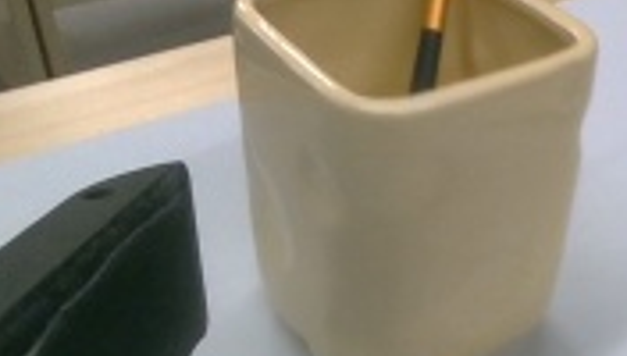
how far behind the surface at x=65, y=343, depth-wise, is the surface at x=618, y=307? Use centimeters.

19.7 centimeters

Depth estimate for the surface at x=83, y=250, please. Use centimeters.

7.4 centimeters

From the camera's viewpoint, is the surface at x=201, y=354 closer in than the surface at x=586, y=33? Yes or no?

no

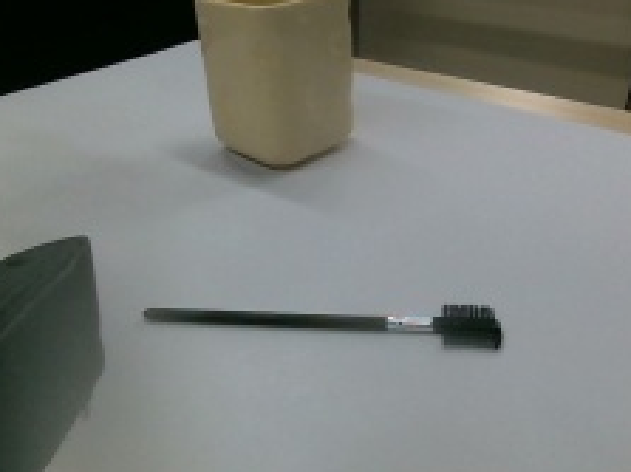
Depth estimate for the surface at x=295, y=295, please. Use centimeters.

30.2 centimeters

From the camera's viewpoint, is the surface at x=128, y=374 closer in than the surface at x=445, y=60? Yes or no?

yes

